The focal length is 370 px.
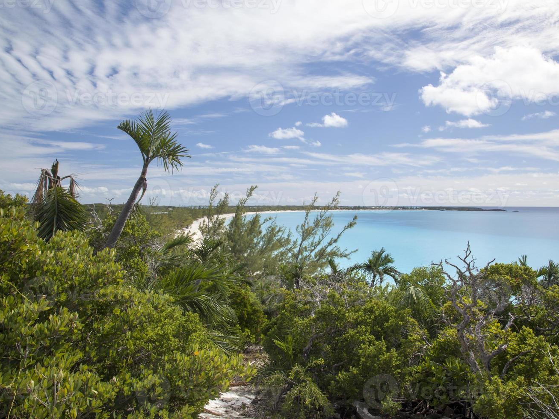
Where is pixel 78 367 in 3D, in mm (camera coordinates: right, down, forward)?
(-1676, 1318, 3140)

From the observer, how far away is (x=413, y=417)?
16.9 ft

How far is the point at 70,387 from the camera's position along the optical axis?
245 centimetres

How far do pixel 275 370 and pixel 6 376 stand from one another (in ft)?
13.2

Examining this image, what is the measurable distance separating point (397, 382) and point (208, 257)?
198 inches

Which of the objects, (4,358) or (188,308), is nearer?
(4,358)

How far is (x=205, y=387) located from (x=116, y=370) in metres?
0.87

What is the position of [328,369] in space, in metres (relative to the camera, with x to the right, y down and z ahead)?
(0.74, 2.40, 5.57)

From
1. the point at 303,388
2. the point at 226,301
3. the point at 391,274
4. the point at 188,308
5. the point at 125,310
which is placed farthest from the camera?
the point at 391,274

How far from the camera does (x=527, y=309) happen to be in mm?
6333

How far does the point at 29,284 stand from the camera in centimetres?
302

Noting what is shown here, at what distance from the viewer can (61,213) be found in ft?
19.0

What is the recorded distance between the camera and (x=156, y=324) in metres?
3.71

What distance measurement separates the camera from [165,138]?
6.12 metres

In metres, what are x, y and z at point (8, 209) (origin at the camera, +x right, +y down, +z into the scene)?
(-2.37, 0.00, 3.31)

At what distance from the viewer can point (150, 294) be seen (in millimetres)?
4025

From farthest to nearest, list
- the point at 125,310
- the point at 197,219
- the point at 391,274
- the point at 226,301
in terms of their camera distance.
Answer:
the point at 197,219, the point at 391,274, the point at 226,301, the point at 125,310

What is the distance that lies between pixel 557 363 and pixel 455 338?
3.95 ft

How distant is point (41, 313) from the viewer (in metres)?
3.07

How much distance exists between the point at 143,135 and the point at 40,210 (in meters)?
1.90

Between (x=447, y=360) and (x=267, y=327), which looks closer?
(x=447, y=360)

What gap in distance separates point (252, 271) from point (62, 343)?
528 inches

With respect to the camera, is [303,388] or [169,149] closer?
[303,388]
